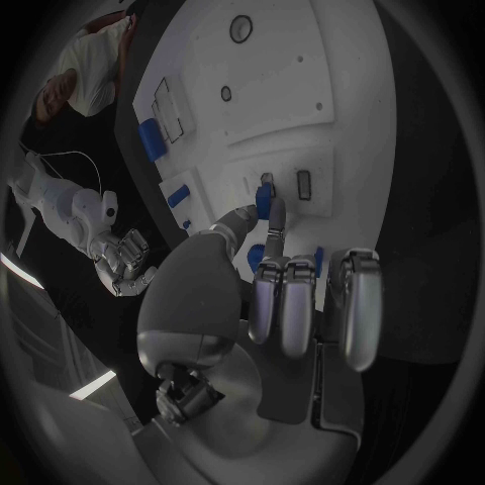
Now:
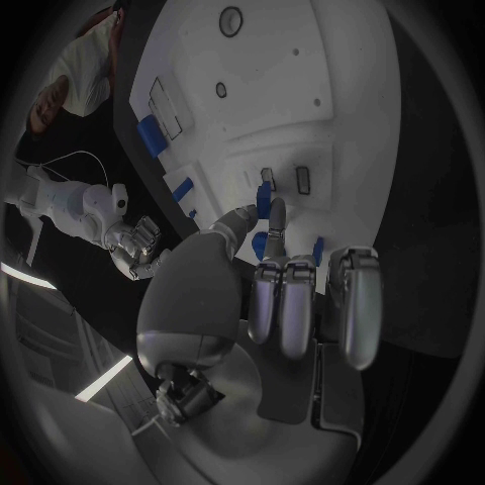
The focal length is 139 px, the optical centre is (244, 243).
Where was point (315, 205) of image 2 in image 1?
[316, 211]
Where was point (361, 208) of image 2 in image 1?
[361, 213]
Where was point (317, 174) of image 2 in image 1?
[318, 178]
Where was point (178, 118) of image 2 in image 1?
[180, 120]
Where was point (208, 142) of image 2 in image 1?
[208, 148]
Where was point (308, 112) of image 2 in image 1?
[311, 116]
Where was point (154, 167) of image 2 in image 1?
[150, 173]
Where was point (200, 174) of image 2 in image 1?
[197, 181]
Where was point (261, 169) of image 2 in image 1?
[261, 174]
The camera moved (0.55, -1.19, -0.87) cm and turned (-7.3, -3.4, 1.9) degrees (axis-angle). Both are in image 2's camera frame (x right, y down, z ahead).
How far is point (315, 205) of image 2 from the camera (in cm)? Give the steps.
Match in image 1: (316, 211)
Lens distortion: too large to triangulate
Estimated depth ≈ 11.6 cm
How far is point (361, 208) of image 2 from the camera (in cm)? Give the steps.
Match in image 1: (361, 213)
Lens distortion: too large to triangulate
Estimated depth ≈ 9.5 cm
